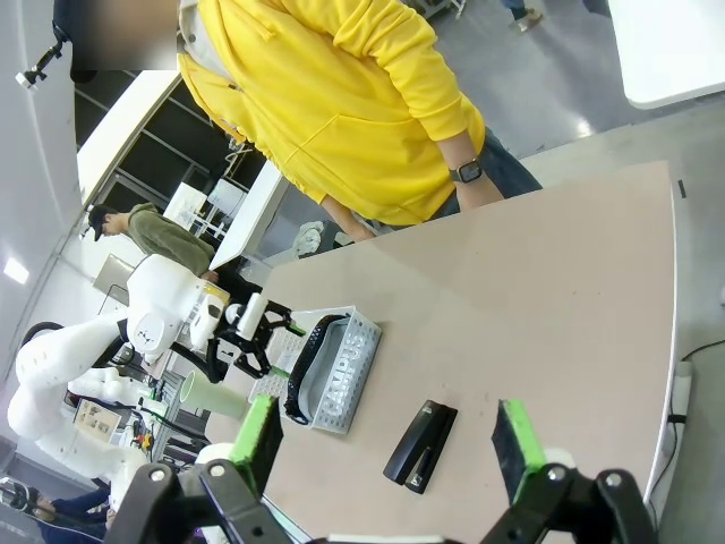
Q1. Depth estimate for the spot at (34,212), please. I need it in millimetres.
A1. 3087 millimetres

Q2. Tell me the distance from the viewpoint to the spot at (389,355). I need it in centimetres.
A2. 67.3 centimetres

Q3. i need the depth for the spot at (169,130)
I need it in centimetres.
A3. 440.9 centimetres

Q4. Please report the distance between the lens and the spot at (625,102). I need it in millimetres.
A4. 1496 millimetres

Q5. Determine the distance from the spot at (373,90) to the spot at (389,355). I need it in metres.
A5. 0.453 metres

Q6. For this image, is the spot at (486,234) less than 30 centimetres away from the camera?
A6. no

